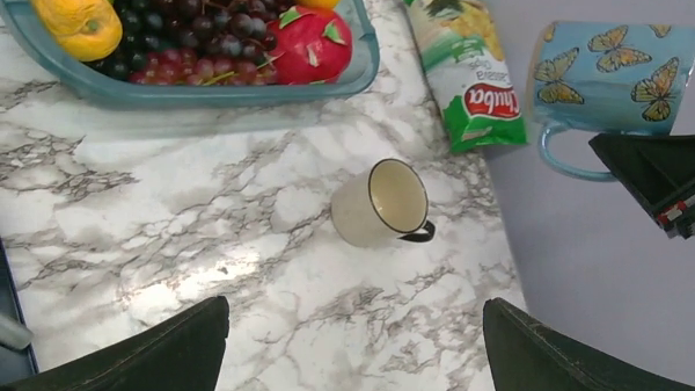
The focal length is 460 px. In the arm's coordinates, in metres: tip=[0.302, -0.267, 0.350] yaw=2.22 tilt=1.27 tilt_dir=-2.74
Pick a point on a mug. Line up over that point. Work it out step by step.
Mug: pixel (600, 78)
Where the gripper would land: (136, 364)
Offset right in the picture ≈ 0.231 m
Offset up in the picture ≈ 0.203 m
Picture right, in the arm's axes = (cos(yaw), sin(yaw)) = (cos(2.22), sin(2.22)) = (-0.605, 0.797)
Picture up, in the arm's axes = (-sin(yaw), cos(yaw)) = (-0.797, -0.605)
Move = offset right × picture right + offset up × picture up = 0.231 × (-0.605, 0.797) + 0.203 × (-0.797, -0.605) = (-0.302, 0.061) m
New position = tip + move = (0.302, -0.267) + (-0.302, 0.061) = (0.000, -0.206) m
Distance to move = √((-0.302)² + 0.061²) = 0.308 m
Lined up to begin with (within 0.02 m)? 0.308 ≥ 0.02, so no
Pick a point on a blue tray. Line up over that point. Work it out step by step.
Blue tray: pixel (99, 89)
Where the gripper would land: (136, 364)
Offset right in the picture ≈ -0.072 m
Offset up in the picture ≈ 0.201 m
Picture right, in the arm's axes = (cos(yaw), sin(yaw)) = (cos(2.22), sin(2.22)) = (-0.605, 0.797)
Picture up, in the arm's axes = (-sin(yaw), cos(yaw)) = (-0.797, -0.605)
Move = offset right × picture right + offset up × picture up = -0.072 × (-0.605, 0.797) + 0.201 × (-0.797, -0.605) = (-0.117, -0.179) m
New position = tip + move = (0.302, -0.267) + (-0.117, -0.179) = (0.185, -0.446) m
Distance to move = √((-0.117)² + (-0.179)²) = 0.214 m
Lined up to begin with (within 0.02 m)? 0.214 ≥ 0.02, so no
